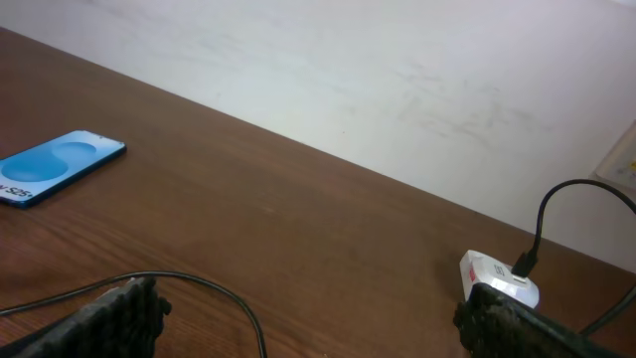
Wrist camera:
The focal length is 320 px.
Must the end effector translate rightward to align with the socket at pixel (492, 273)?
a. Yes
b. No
a
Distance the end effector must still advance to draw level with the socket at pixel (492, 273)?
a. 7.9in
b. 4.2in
a
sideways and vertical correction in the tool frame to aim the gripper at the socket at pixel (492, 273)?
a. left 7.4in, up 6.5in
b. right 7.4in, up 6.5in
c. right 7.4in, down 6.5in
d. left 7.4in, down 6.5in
c
